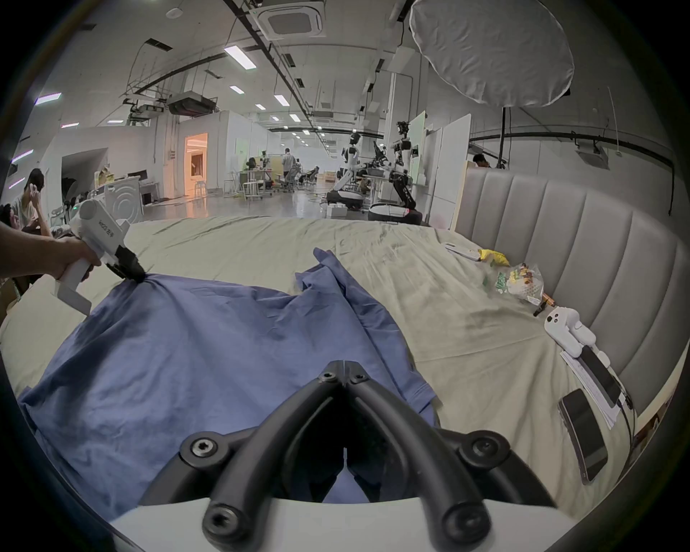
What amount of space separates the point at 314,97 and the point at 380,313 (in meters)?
8.19

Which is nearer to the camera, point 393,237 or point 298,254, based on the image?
point 298,254

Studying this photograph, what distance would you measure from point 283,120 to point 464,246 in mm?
7736

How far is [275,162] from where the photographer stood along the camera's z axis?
5.65 metres

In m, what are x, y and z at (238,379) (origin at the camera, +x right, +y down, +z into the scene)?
(-0.109, 0.105, 0.173)

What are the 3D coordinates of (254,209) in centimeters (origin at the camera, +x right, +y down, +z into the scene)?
(-181.9, -134.3, 371.9)

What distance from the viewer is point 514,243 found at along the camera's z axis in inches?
21.47

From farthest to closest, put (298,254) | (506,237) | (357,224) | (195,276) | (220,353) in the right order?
(357,224) > (506,237) > (298,254) > (195,276) > (220,353)

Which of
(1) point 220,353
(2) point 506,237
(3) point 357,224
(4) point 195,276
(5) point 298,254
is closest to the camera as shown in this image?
(1) point 220,353

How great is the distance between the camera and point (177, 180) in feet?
16.31

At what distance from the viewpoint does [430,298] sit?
0.37 meters

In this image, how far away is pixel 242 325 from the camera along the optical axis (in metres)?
0.24

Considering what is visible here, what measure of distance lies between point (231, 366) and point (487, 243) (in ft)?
2.91

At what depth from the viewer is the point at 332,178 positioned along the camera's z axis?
610.8 cm

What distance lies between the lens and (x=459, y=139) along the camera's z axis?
2.01 metres

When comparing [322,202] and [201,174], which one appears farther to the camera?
[201,174]

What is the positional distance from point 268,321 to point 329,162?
6967 mm

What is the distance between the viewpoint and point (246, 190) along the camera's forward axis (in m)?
4.56

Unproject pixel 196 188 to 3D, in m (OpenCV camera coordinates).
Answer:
(-4.787, -2.814, 5.028)

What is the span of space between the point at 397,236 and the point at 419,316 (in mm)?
474

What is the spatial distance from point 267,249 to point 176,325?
1.068ft

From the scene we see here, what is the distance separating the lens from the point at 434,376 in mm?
216
